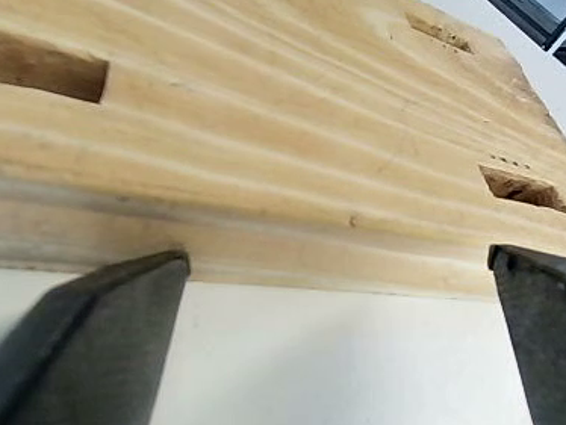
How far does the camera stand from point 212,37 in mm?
124

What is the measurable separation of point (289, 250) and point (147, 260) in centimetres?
3.5

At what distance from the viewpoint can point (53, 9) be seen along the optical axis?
0.339 ft

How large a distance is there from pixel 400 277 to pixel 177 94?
0.078 metres

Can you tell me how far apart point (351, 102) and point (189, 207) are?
0.067 meters

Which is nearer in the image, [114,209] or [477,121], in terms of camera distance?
[114,209]

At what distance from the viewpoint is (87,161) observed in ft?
0.279

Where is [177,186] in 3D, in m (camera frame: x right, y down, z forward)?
(-0.019, -0.005, 0.090)

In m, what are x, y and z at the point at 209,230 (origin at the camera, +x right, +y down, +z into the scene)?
(-0.014, 0.004, 0.097)

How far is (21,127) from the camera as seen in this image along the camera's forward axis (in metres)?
0.083

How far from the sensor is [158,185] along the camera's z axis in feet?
0.289

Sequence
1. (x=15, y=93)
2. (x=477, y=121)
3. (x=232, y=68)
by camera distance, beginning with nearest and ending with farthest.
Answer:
(x=15, y=93) < (x=232, y=68) < (x=477, y=121)

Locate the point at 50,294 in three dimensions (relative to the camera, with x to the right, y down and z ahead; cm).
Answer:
(-3.3, 1.2, 7.3)

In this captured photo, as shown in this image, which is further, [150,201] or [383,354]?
[383,354]

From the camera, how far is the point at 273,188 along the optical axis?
9.8 centimetres

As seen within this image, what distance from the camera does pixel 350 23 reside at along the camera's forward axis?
17.4 centimetres

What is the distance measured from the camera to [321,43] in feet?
0.497

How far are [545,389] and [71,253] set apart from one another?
0.292 feet

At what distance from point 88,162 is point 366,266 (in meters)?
0.071

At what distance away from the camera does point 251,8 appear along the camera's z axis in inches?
5.72

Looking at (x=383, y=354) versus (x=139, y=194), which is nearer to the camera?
(x=139, y=194)

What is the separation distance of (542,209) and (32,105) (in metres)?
0.142

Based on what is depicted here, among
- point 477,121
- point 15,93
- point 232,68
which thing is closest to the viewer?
point 15,93
